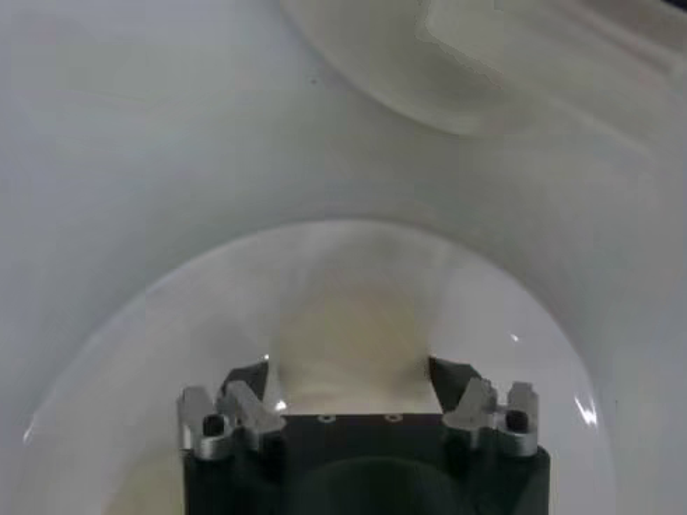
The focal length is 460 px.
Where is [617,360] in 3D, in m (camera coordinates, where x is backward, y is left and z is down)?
(-0.297, -0.175, 0.066)

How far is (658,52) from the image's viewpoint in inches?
12.33

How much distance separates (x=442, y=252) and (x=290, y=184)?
0.087 m

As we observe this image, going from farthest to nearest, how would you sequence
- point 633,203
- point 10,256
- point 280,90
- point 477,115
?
1. point 633,203
2. point 477,115
3. point 280,90
4. point 10,256

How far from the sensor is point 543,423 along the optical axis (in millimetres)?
261

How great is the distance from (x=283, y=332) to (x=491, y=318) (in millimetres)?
112

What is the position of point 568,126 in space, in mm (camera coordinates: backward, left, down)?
(-292, -140, -82)

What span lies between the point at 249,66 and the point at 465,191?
5.44 inches

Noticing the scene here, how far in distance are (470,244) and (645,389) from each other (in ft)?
0.515

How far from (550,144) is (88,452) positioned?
11.90 inches

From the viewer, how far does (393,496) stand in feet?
0.406

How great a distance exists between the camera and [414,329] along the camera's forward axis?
0.814ft

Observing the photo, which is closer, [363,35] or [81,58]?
[81,58]

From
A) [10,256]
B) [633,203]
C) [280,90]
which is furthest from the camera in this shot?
[633,203]

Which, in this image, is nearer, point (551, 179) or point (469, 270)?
point (469, 270)

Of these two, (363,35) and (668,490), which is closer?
(363,35)

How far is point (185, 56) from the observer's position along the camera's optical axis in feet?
0.760

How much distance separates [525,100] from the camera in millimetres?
282

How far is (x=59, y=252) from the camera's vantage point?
0.700ft

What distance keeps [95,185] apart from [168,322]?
0.077 metres

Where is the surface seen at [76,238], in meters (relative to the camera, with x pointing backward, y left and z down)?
(-0.216, 0.128, -0.009)

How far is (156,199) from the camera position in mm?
226

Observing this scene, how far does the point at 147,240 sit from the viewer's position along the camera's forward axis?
0.224 m
